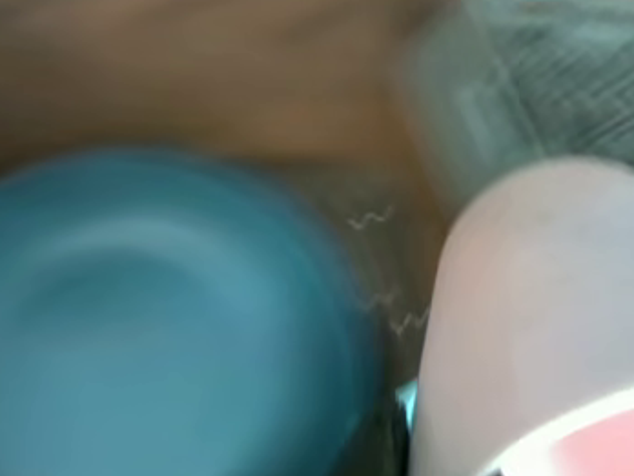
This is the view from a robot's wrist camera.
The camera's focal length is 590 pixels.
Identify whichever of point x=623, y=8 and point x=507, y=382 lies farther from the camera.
Looks like point x=623, y=8.
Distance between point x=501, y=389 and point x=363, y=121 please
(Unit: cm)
Around 39.3cm.
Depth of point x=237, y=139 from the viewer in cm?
Depth: 38.9cm.
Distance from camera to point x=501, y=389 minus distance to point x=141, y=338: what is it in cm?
Depth difference is -24.2cm.
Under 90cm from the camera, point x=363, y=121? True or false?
True.
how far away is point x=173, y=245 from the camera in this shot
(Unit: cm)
Point x=173, y=245 sits about 33.4cm away.
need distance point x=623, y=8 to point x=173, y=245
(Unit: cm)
I get 50.3cm.
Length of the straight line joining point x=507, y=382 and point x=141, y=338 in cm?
~26.7cm
